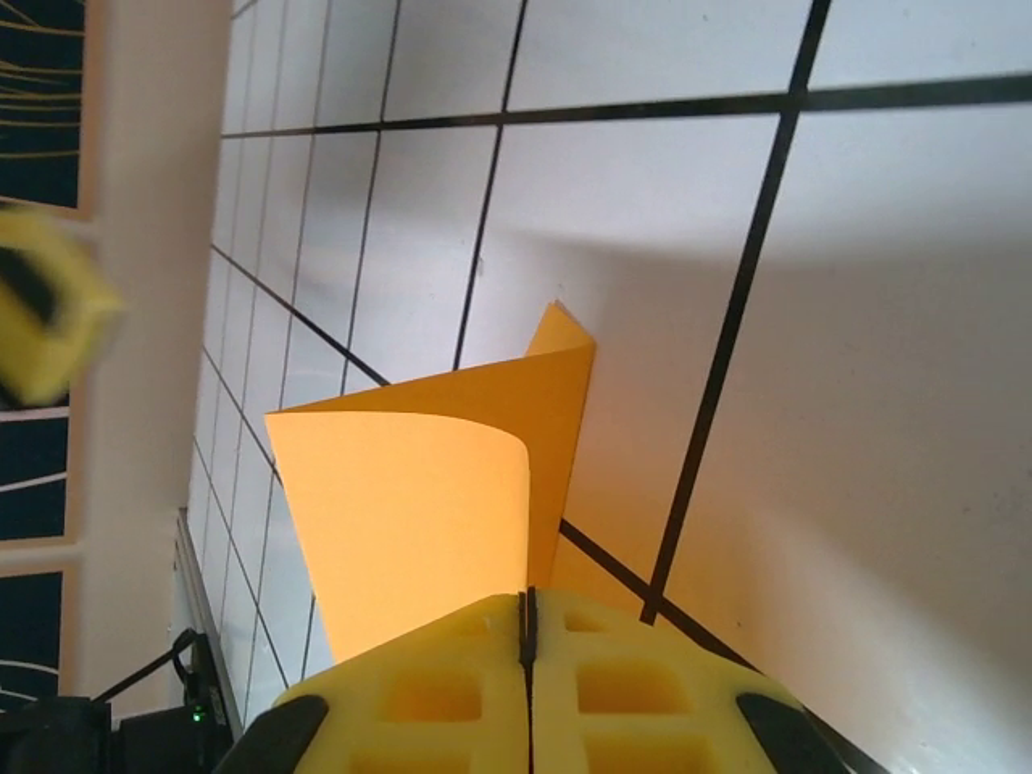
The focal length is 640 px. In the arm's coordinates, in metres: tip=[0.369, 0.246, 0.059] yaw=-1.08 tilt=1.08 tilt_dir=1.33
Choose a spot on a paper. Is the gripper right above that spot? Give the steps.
Paper: pixel (421, 500)
Where the gripper would land: (731, 596)
Gap right in the picture ≈ -0.040 m
Gap up in the picture ≈ 0.019 m
Picture right, in the arm's axes = (cos(yaw), sin(yaw)) = (cos(-1.08), sin(-1.08)) = (0.471, -0.882)
Picture up, in the arm's axes = (-sin(yaw), cos(yaw)) = (0.882, 0.471)
Move = gap right * picture right + gap up * picture up = -0.040 * (0.471, -0.882) + 0.019 * (0.882, 0.471) = (-0.002, 0.044) m
Goal = tip + move = (0.369, 0.246) + (-0.002, 0.044) = (0.367, 0.290) m
Distance to move = sqrt((-0.002)^2 + 0.044^2) = 0.044 m
Lined up (within 0.02 m)? 0.044 >= 0.02, so no
